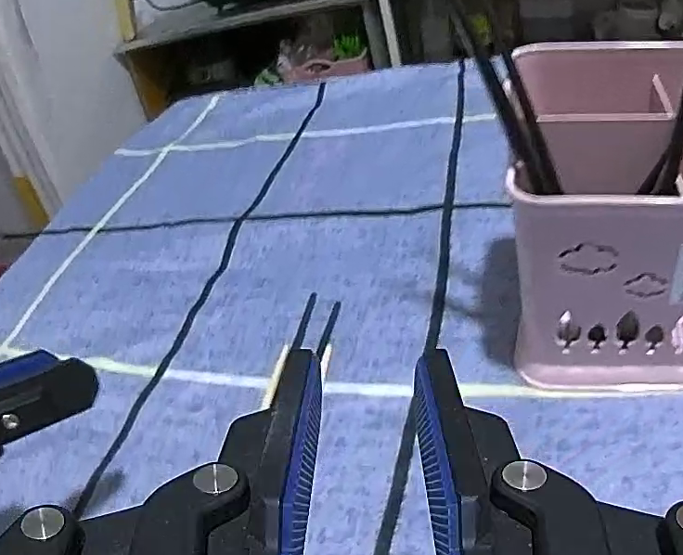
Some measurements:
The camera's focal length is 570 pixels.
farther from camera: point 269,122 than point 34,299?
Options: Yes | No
Yes

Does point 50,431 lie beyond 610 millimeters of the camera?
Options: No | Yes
No

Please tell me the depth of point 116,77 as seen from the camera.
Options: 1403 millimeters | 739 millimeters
1403 millimeters

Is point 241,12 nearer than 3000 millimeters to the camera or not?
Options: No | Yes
Yes

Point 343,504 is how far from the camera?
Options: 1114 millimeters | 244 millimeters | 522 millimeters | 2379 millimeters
244 millimeters

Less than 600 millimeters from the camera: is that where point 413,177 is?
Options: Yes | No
Yes

